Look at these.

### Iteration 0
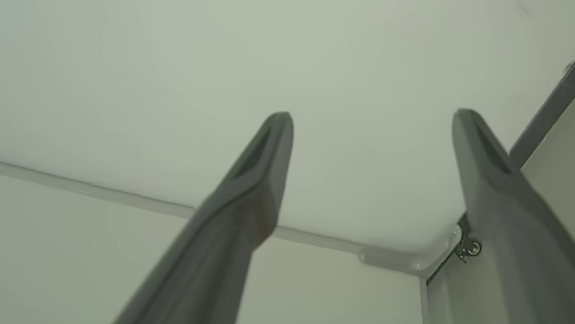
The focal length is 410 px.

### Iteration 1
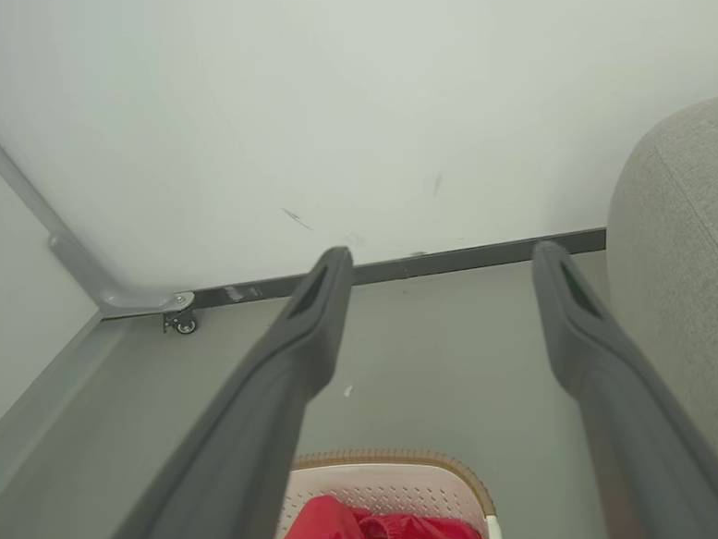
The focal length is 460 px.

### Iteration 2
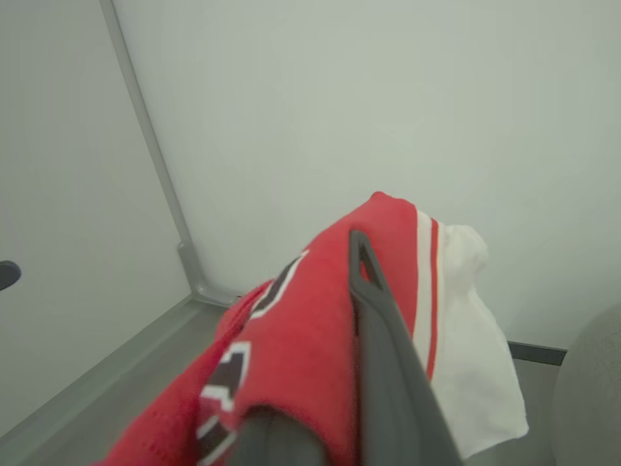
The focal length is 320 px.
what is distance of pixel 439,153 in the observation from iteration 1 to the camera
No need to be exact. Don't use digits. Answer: six hundred sixty-seven millimetres
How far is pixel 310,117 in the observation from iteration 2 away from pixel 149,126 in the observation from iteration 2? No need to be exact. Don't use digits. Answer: four hundred sixty-six millimetres
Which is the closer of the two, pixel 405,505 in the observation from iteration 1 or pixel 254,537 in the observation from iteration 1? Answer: pixel 254,537 in the observation from iteration 1
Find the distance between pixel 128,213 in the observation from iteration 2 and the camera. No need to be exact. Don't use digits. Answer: eight hundred thirty-five millimetres
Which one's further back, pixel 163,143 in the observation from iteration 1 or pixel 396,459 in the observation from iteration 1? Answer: pixel 163,143 in the observation from iteration 1
